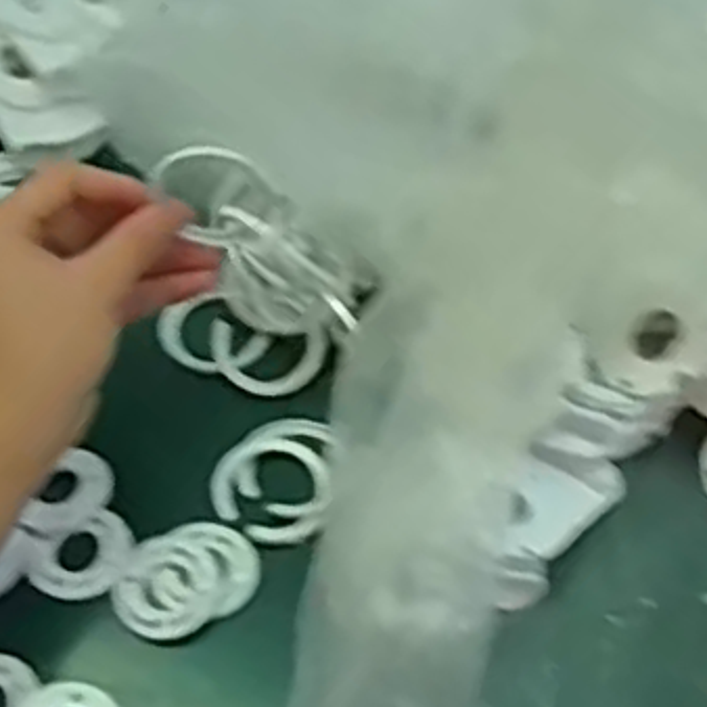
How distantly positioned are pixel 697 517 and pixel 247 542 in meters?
0.195

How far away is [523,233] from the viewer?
554 millimetres

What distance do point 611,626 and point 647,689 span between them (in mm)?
30

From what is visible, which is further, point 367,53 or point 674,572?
point 367,53

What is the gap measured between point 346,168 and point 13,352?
0.195 m

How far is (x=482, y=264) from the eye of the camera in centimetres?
53.8

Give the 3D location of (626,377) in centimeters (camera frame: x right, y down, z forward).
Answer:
(11.8, 1.1, 53.8)

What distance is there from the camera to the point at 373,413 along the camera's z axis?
1.605 feet

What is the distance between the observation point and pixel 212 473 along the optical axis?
54.0cm

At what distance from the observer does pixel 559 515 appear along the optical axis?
0.513 meters

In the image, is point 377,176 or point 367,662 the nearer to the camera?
point 367,662

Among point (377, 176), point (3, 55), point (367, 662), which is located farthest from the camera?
point (3, 55)

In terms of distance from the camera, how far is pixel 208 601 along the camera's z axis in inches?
19.78

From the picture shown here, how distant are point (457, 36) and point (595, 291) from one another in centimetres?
15.7

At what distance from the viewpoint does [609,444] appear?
0.530 m

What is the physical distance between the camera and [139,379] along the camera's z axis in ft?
1.982

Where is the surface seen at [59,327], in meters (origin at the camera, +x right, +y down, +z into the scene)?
(-0.116, -0.010, 0.477)

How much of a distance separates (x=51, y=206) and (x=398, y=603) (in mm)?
211

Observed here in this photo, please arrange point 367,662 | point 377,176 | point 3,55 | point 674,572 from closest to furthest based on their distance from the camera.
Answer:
1. point 367,662
2. point 674,572
3. point 377,176
4. point 3,55

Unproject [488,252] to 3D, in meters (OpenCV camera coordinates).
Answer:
(0.059, -0.044, 0.544)

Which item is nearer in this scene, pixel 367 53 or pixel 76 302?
pixel 76 302

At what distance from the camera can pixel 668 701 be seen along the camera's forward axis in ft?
1.570
